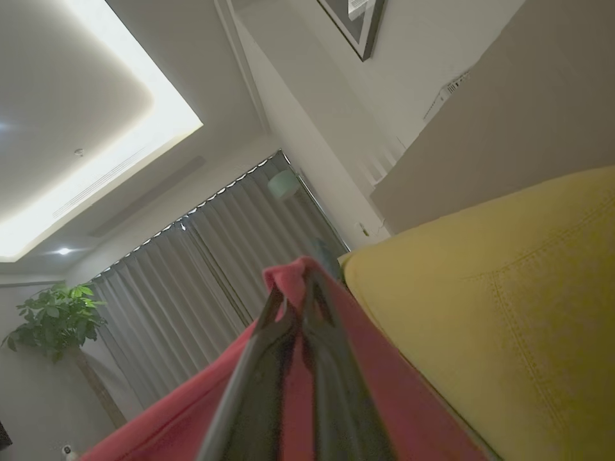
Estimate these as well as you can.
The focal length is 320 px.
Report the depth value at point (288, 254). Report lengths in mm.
3551 mm
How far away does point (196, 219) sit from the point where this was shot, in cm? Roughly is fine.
373 cm
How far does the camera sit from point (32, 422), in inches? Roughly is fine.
88 in
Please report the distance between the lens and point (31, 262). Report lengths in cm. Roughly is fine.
305 cm
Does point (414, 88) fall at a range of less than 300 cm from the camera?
yes
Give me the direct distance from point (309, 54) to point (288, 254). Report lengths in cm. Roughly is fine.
218 cm
